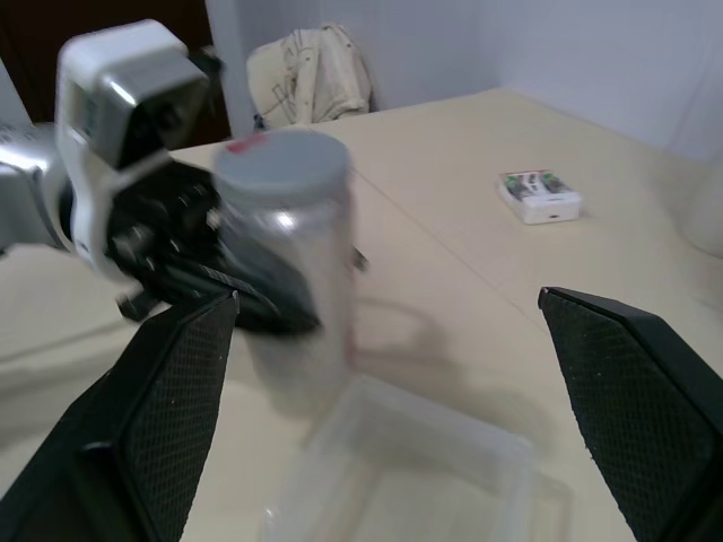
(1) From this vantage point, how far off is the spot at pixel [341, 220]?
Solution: 6.8 inches
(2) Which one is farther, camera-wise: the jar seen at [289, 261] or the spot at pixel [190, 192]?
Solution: the spot at pixel [190, 192]
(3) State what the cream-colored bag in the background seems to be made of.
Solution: It seems to be made of fabric, such as canvas.
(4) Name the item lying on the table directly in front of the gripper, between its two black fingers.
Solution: A clear, shallow tray
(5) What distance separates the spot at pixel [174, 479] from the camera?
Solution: 2.7 inches
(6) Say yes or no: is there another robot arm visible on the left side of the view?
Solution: Yes, there is.
